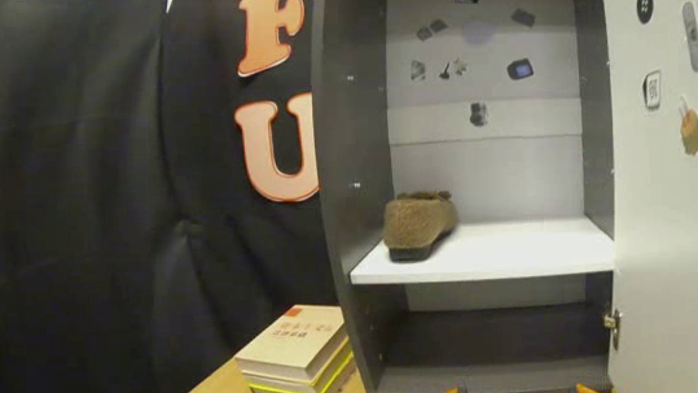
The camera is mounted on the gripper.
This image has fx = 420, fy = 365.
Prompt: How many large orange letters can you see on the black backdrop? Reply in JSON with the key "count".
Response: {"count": 2}

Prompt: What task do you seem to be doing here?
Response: Storing or retrieving footwear in a cabinet

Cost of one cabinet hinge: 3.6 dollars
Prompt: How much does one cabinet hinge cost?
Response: One cabinet hinge costs 3.6 dollars.

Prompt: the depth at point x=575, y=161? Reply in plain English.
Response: 0.643 m, roughly.

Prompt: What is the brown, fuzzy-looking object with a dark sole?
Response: A shoe

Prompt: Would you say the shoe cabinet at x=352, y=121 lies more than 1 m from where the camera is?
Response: Nope.

